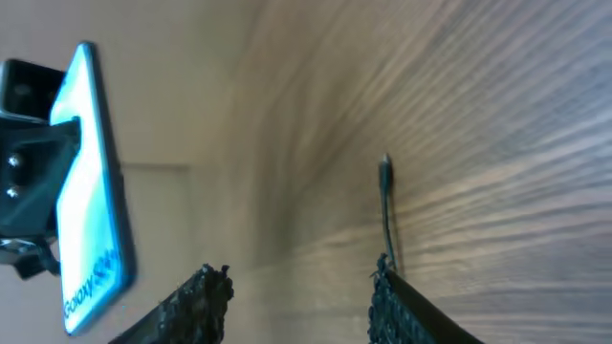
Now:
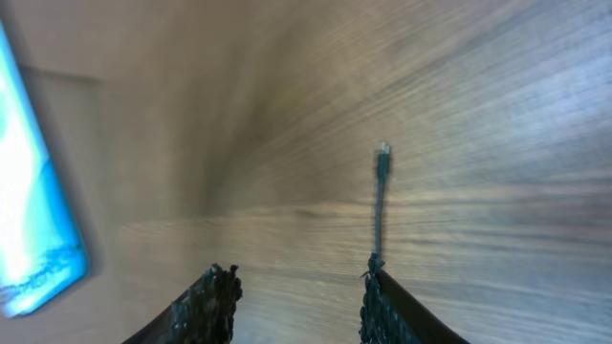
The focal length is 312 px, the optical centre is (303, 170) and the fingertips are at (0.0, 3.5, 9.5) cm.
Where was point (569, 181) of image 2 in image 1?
[559, 139]
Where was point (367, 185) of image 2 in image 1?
[378, 202]
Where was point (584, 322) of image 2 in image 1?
out of view
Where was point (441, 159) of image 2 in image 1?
[434, 155]
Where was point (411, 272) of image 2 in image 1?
[435, 288]
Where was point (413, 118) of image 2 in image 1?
[405, 124]
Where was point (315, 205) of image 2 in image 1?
[339, 234]
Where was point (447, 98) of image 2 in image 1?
[427, 96]
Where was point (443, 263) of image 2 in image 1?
[462, 270]
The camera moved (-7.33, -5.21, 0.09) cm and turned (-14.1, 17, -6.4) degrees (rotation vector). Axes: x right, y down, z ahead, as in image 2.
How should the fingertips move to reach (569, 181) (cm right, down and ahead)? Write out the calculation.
In image 1: (559, 139)
Lens distortion: small
With the camera's turn undone = (559, 139) rotated by (14.1, -17, 6.4) degrees = (443, 91)
Shift in x = 443 - 569 = -126 px
Pixels from centre = 443 - 303 = 140 px
Depth = (focal length * move right - pixels from centre * move ahead) / shift = (312 * (-7.33) - 140 * 0.09) / (-126) = (-2286.96 - 12.6) / (-126) = -2299.56 / (-126) = 18.3 cm
Right of the camera ≈ 15.9 cm
Down from the camera ≈ 0.6 cm
Offset = (right, down, depth) - fingertips = (15.9, 0.6, 18.3) - (0.0, 3.5, 9.5) = (15.9, -2.9, 8.8) cm
Would closing now pinch that exact spot? no
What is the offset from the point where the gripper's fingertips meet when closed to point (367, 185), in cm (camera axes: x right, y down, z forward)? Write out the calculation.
In image 1: (378, 202)
Lens distortion: small
With the camera's turn undone = (378, 202) rotated by (14.1, -17, 6.4) degrees = (284, 127)
Shift in x = 284 - 367 = -83 px
Pixels from centre = 284 - 303 = -19 px
Depth = (focal length * move right - pixels from centre * move ahead) / shift = (312 * (-7.33) - (-19) * 0.09) / (-83) = (-2286.96 - (-1.71)) / (-83) = -2285.25 / (-83) = 27.5 cm
Right of the camera = (x - centre x) * depth / focal length = (367 - 303) * 27.5 / 312 = 5.6 cm
Down from the camera = (y - centre y) * depth / focal length = (185 - 170) * 27.5 / 312 = 1.3 cm
Offset = (right, down, depth) - fingertips = (5.6, 1.3, 27.5) - (0.0, 3.5, 9.5) = (5.6, -2.2, 18.0) cm
Would closing now pinch that exact spot? no
